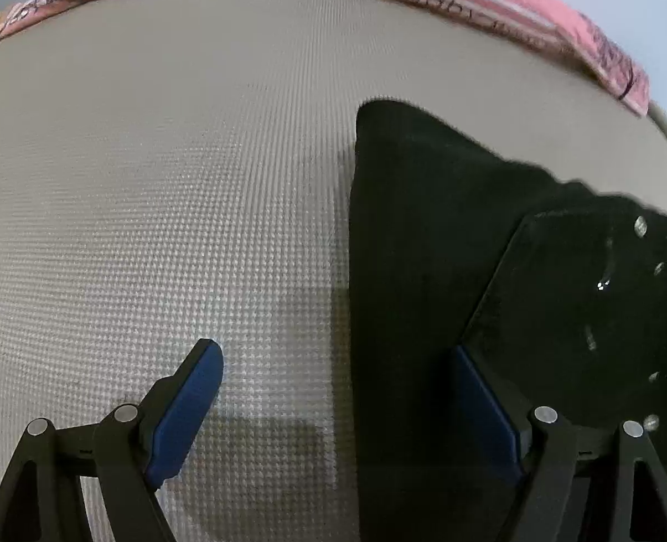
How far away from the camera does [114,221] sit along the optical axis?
0.469 feet

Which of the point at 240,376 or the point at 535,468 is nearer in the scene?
the point at 535,468

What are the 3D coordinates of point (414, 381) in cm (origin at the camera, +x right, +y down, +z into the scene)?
(2.8, 3.8, 11.1)

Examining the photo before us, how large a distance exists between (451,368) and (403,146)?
0.318 feet

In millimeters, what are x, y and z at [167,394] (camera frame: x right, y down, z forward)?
(-46, 35, 83)

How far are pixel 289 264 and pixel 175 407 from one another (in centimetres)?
8.4

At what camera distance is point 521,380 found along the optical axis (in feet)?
0.368

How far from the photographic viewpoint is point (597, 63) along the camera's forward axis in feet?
1.019

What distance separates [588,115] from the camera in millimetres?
292

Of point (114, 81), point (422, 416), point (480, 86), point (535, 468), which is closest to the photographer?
point (535, 468)

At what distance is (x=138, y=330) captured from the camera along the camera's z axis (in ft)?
0.413

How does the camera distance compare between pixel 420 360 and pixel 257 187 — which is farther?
pixel 257 187

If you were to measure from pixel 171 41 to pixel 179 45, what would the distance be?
1.3 centimetres

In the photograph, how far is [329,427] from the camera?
0.125m

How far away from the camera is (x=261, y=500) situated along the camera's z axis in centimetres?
10.8

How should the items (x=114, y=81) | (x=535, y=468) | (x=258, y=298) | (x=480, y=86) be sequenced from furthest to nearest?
(x=480, y=86)
(x=114, y=81)
(x=258, y=298)
(x=535, y=468)

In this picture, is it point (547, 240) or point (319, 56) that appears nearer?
point (547, 240)

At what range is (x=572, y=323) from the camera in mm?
119

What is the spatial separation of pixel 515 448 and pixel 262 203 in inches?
5.70

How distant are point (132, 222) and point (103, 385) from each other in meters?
0.078

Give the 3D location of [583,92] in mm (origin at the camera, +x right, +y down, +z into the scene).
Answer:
(343, -238, 324)

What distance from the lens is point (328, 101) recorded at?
0.659 ft

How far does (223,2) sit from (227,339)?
0.317 meters
